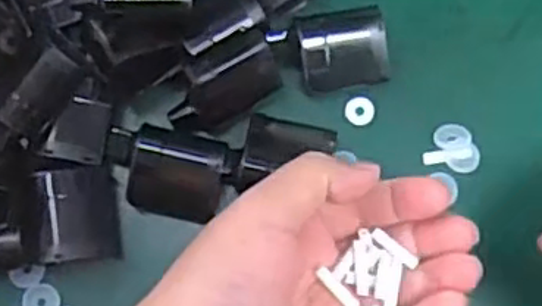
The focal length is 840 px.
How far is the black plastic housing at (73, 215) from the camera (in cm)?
39.7
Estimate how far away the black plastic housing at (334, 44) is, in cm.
40.7
